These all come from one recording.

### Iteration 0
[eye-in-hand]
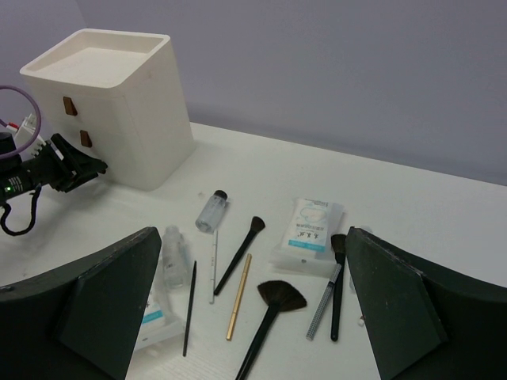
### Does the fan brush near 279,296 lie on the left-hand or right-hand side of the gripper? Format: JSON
{"answer": "right"}

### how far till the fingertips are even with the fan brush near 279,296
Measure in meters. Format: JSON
{"answer_m": 0.11}

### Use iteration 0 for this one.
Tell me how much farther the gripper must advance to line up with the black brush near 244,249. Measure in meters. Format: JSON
{"answer_m": 0.20}


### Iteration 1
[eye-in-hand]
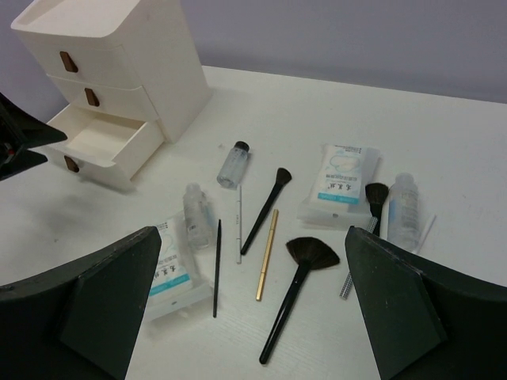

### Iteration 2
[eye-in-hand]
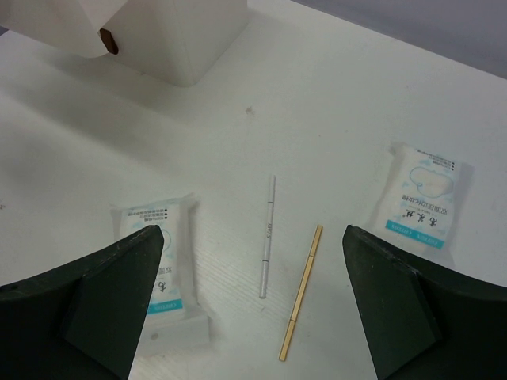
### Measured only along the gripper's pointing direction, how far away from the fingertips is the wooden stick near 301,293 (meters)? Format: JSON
{"answer_m": 0.06}

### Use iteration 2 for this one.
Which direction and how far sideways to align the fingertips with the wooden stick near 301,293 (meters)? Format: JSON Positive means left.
{"left_m": -0.05}

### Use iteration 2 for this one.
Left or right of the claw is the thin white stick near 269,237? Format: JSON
{"answer": "right"}

